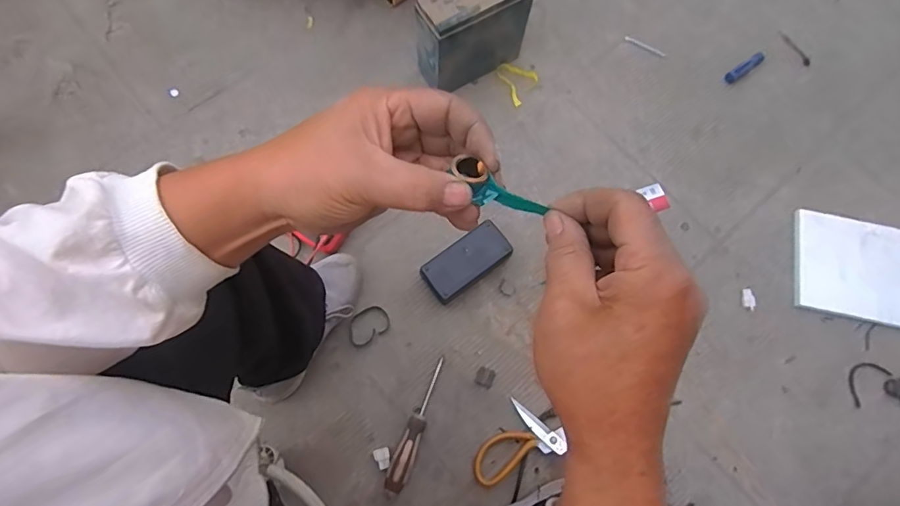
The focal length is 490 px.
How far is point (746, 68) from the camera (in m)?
0.924
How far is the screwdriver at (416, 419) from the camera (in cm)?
72.4
